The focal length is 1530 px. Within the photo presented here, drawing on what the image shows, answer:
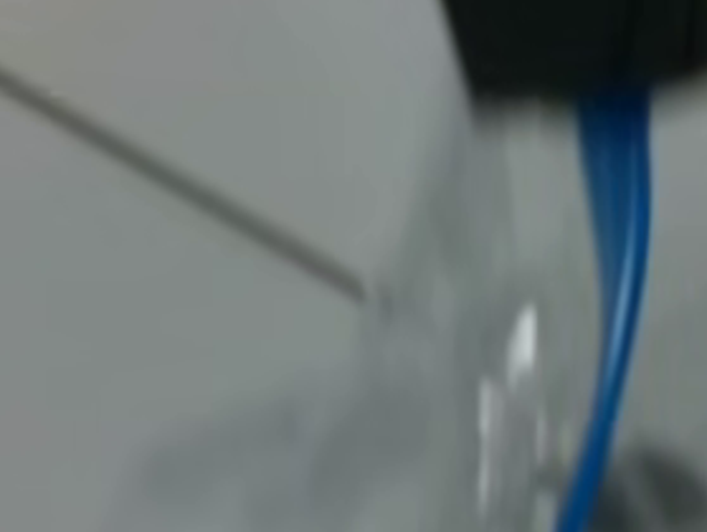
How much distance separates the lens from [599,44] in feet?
0.469

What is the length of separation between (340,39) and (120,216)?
0.078 meters

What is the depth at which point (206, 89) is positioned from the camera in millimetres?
406

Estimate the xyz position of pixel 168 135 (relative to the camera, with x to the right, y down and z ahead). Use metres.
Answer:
(-0.047, -0.033, 0.400)

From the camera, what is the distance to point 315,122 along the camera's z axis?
1.343 ft

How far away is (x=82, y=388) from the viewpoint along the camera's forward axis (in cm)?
38.0

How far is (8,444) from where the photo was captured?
0.373 meters

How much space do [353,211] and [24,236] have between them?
0.084 m

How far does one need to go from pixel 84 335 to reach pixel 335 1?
115mm

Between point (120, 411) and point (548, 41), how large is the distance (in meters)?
0.253

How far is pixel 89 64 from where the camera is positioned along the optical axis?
400 mm

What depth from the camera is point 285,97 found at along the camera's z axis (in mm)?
411

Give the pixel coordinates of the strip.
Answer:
(599, 421)

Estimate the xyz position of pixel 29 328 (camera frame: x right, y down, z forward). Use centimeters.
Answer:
(-8.0, 1.5, 38.2)

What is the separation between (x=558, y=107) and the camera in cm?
14.8
